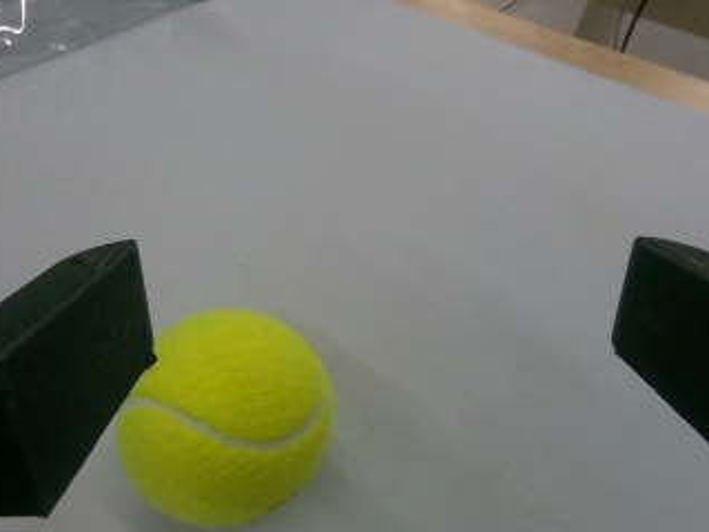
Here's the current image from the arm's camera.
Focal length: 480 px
The picture puts the tennis ball at x=222, y=411 at a depth of 13 centimeters.
Judging by eye, the spot at x=623, y=142 is 32 centimeters from the camera.
distance from the tennis ball at x=222, y=411 to the spot at x=532, y=444 is roughly 13 centimeters
Out of the spot at x=459, y=413 and the spot at x=499, y=207, the one further from the camera is the spot at x=499, y=207.
Depth comparison of the spot at x=532, y=444 and the spot at x=470, y=329: the farther is the spot at x=470, y=329.
